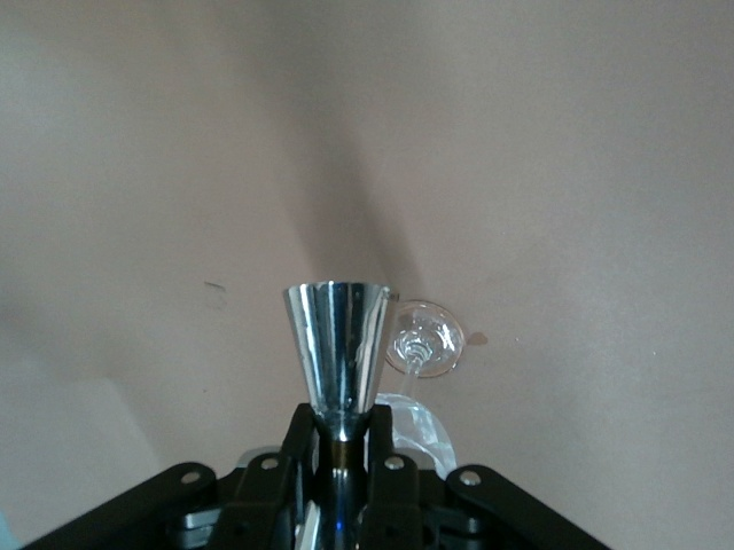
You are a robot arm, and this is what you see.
Depth of the surface at (x=41, y=175) from the viewer?
(a) 25.5cm
(b) 38.6cm
(c) 58.4cm
(d) 88.5cm
b
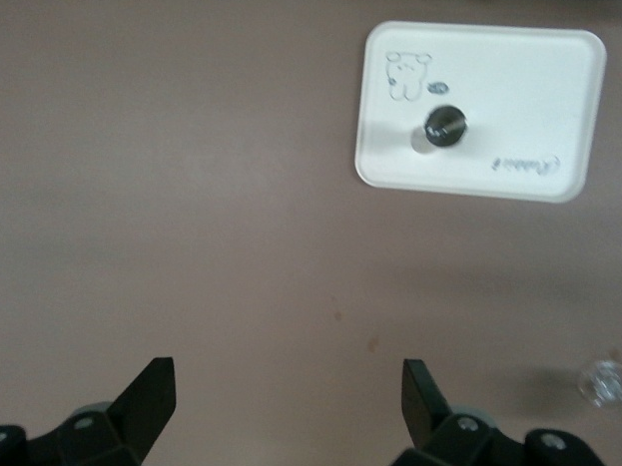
Depth of the surface at (x=489, y=371) from the viewer?
(a) 85.5cm
(b) 25.0cm
(c) 37.7cm
(d) 56.8cm
d
